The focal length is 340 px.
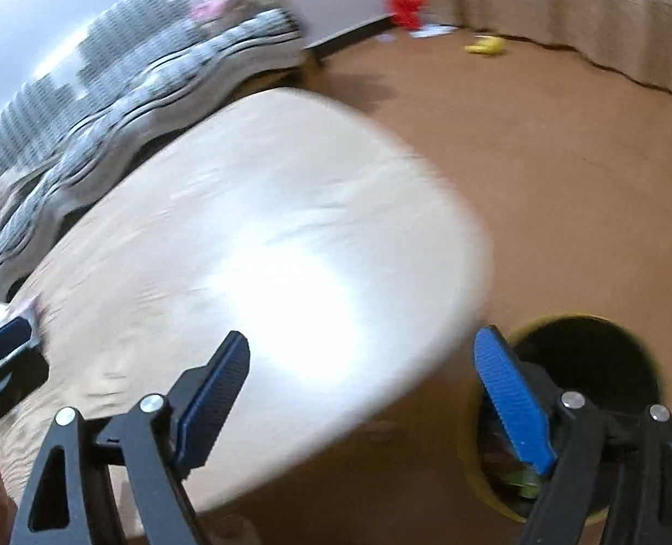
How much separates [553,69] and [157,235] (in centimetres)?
153.1

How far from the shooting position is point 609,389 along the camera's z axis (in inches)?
12.51

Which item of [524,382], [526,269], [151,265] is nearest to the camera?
[524,382]

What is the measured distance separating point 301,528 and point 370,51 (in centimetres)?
208.3

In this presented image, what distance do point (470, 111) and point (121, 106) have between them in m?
1.219

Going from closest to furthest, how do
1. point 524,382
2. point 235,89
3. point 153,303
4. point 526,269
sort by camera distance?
1. point 524,382
2. point 153,303
3. point 526,269
4. point 235,89

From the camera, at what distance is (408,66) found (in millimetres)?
1331

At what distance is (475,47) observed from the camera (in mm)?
1217

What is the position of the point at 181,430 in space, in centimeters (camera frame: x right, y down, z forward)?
(-3.9, 3.9, 7.0)

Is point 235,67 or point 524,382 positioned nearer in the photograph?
point 524,382

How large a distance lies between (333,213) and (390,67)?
1.497 metres

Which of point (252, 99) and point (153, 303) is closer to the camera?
point (153, 303)

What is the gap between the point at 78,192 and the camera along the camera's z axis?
2.829 ft

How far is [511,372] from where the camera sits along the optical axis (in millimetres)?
85

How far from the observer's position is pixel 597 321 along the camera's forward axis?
28.7cm

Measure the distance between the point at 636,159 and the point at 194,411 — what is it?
3.700ft

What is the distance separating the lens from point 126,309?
279 mm

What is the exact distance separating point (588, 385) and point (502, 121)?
2.867 feet

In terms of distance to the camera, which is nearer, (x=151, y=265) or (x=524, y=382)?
(x=524, y=382)

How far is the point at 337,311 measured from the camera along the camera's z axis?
0.203 meters

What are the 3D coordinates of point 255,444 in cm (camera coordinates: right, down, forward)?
(-4.7, 9.9, 16.9)

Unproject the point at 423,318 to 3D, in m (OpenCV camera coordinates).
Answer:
(0.048, 0.026, 0.181)

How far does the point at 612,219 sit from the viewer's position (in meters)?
0.592
